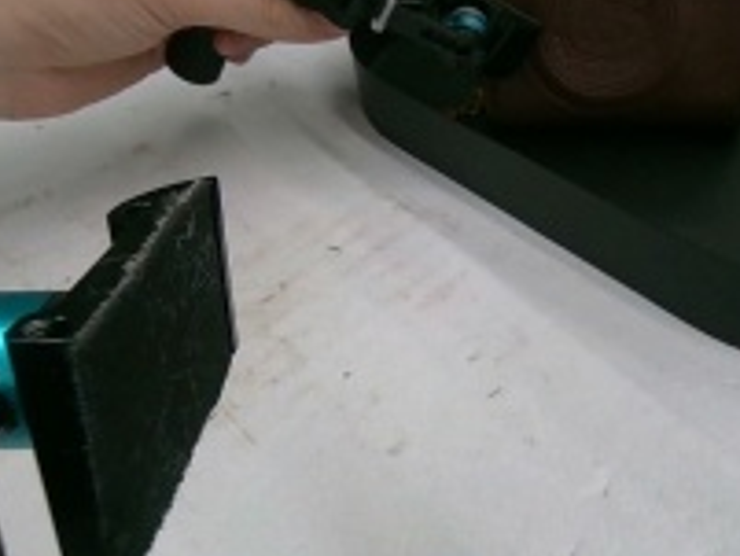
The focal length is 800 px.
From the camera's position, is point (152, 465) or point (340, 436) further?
point (340, 436)

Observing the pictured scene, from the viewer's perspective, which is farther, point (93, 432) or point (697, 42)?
point (697, 42)

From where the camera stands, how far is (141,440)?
0.282 ft

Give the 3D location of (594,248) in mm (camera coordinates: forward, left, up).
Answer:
(250, -72, 9)

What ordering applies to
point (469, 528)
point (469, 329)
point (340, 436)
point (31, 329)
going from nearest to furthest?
point (31, 329) < point (469, 528) < point (340, 436) < point (469, 329)

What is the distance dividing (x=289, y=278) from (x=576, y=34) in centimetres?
13.5

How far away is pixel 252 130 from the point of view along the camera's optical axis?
1.168ft

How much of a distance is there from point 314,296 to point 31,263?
0.114 m

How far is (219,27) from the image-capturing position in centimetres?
28.2

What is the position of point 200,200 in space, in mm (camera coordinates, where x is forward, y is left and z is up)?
(104, 21, 10)

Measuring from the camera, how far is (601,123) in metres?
0.309

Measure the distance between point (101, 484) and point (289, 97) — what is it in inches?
12.26

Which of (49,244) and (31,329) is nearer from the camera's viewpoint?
(31,329)

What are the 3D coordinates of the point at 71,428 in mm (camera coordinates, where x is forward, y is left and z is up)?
(75, 27, -14)

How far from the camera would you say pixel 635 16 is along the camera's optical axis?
0.902 ft

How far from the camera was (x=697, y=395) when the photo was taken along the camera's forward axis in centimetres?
21.3

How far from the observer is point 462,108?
33.9 centimetres

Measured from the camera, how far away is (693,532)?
0.605 feet

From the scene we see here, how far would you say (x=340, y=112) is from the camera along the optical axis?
35.5 cm

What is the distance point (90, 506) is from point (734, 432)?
17.5cm

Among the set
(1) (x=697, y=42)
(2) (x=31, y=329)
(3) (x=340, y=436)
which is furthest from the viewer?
(1) (x=697, y=42)

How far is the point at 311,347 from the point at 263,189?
9.3 cm

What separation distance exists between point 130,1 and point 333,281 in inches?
4.46
